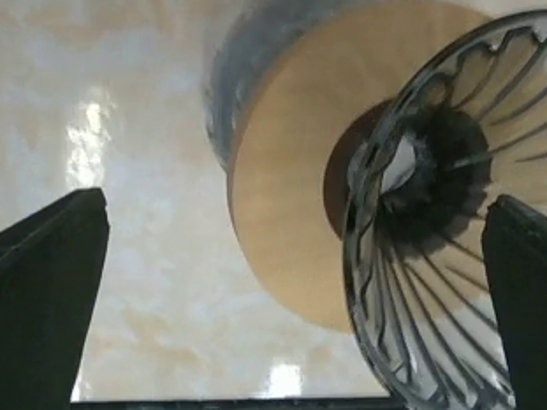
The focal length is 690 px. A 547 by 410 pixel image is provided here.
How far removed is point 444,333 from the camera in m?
0.222

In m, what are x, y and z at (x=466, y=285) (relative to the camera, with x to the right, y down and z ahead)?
(0.067, 0.028, 0.242)

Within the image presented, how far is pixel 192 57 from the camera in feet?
0.996

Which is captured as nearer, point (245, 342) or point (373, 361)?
point (373, 361)

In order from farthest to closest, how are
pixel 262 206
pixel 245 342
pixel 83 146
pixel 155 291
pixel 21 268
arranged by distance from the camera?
pixel 245 342 > pixel 155 291 > pixel 83 146 > pixel 262 206 > pixel 21 268

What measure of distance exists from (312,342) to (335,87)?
206 mm

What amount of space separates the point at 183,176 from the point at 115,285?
65 millimetres

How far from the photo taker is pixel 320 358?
391 mm

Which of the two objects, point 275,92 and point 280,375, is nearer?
point 275,92

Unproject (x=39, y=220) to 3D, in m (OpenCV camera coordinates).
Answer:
(-0.042, 0.003, 0.125)

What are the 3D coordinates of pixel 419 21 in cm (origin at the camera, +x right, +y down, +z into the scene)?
(4.6, -5.7, 20.9)

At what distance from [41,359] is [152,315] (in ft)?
0.787

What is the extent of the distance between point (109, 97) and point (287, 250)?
12.2 centimetres

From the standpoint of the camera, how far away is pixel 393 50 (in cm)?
21.1

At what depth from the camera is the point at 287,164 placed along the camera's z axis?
21.9 cm

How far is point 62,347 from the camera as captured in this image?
0.417 ft

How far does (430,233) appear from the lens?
0.241 m

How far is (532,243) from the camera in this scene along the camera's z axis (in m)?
0.118

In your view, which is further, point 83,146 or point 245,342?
point 245,342

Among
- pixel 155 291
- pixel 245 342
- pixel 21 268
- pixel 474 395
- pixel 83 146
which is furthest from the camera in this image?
pixel 245 342

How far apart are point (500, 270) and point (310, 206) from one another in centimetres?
9.7

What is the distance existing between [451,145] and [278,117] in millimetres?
64

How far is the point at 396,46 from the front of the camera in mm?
210
